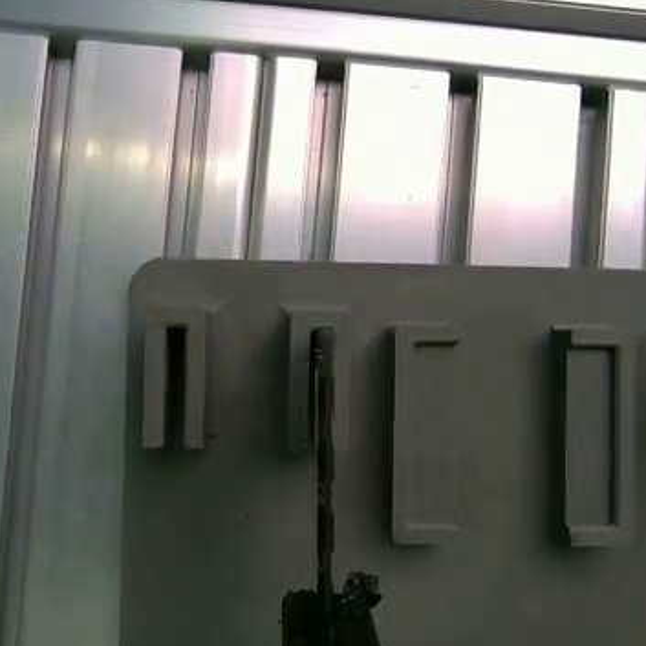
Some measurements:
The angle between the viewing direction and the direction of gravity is 5 degrees.
